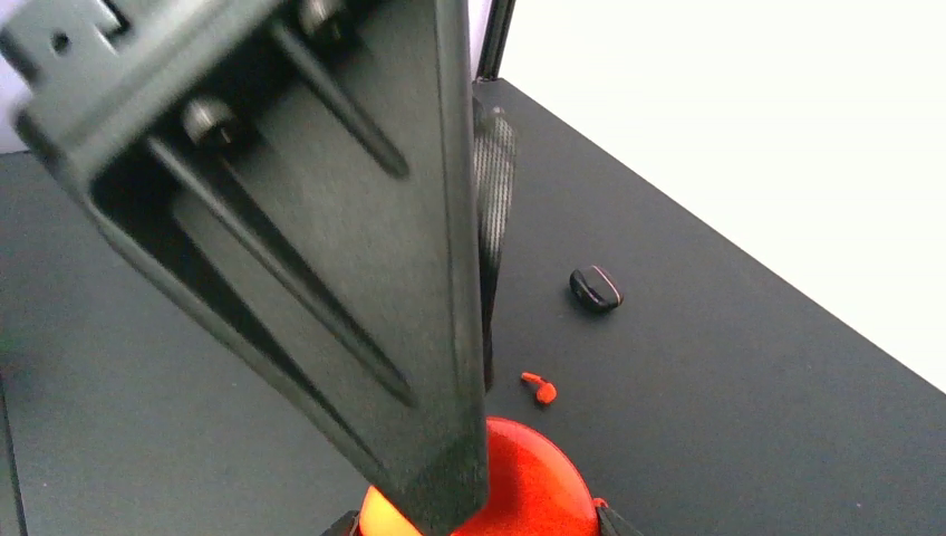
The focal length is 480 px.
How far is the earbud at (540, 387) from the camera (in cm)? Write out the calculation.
Real span ≈ 2.9 cm
Edge pixels: (530, 373), (551, 402)
Span in the image = √((551 − 530)² + (402 − 373)²) = 36 px
Depth = focal length × real span / span in the image = 480 × 2.9 / 36 = 38.7 cm
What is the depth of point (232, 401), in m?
0.344
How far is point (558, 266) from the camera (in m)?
0.517
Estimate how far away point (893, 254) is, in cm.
52.1
